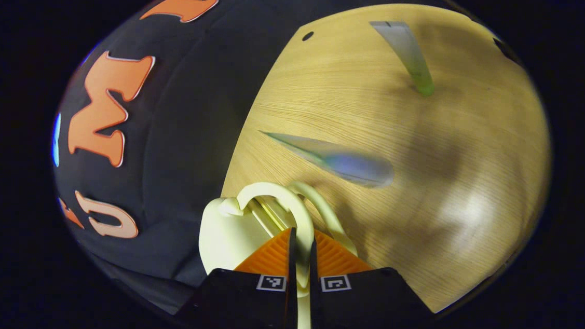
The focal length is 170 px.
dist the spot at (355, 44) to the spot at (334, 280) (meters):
0.412
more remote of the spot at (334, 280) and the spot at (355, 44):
spot at (355, 44)
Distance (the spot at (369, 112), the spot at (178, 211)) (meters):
0.736
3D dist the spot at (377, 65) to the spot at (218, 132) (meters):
0.540
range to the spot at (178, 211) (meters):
0.538
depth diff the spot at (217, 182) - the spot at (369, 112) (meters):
0.414
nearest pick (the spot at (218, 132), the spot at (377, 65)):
spot at (377, 65)
